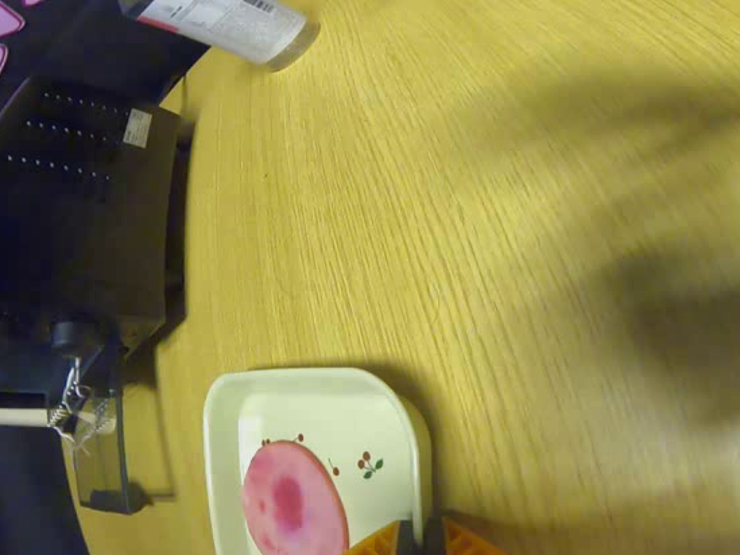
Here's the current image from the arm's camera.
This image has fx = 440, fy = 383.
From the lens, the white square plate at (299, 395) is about 200 millimeters away.
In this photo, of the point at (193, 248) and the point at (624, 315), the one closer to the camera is the point at (624, 315).
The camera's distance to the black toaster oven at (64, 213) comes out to 247 millimeters.
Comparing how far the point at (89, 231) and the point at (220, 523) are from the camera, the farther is the point at (89, 231).
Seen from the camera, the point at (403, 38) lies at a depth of 216 millimeters.
